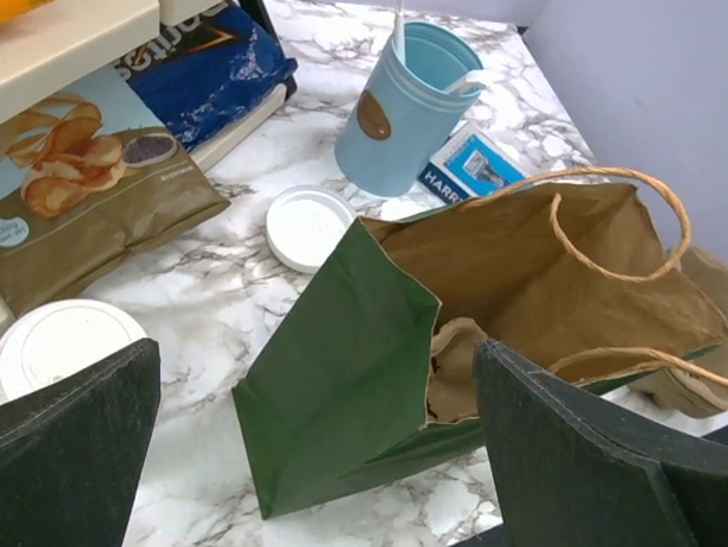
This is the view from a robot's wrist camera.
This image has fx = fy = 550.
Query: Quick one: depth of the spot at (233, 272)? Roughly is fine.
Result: 51 cm
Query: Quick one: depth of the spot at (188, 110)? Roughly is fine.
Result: 51 cm
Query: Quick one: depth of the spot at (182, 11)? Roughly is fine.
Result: 33 cm
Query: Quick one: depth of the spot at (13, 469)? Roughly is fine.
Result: 8 cm
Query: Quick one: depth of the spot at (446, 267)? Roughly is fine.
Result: 35 cm
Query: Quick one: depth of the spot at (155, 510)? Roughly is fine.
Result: 39 cm
